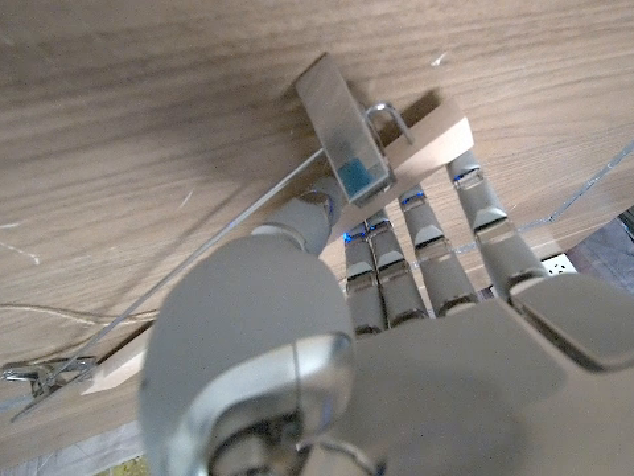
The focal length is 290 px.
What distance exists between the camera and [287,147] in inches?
4.86

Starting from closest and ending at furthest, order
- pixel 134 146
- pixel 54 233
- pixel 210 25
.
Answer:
pixel 210 25
pixel 134 146
pixel 54 233

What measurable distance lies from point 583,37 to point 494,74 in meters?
0.040

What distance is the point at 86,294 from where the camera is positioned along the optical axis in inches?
6.59

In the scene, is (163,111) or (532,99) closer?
(163,111)

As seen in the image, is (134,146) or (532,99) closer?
(134,146)

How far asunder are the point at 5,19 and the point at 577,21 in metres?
0.178

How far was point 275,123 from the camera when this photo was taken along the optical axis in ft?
0.368

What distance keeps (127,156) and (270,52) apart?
5.9 centimetres

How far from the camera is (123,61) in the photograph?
0.284 feet

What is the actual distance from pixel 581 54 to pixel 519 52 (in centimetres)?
3.9

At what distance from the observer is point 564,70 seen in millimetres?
127

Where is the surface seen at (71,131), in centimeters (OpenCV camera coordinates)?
(-7.2, -2.9, 9.8)

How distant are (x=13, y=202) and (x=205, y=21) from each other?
0.291 feet

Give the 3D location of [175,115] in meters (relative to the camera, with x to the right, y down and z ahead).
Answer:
(-0.044, -0.035, 0.100)

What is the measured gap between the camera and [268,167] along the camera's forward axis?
0.129 meters

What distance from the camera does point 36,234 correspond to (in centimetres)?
12.6

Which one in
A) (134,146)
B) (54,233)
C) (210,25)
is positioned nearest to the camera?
(210,25)

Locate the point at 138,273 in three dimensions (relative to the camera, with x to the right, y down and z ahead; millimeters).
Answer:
(-92, 17, 165)

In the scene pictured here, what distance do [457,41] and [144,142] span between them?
113 mm

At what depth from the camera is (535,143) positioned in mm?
167

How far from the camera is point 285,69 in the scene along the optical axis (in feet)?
0.317

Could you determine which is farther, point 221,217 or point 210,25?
point 221,217
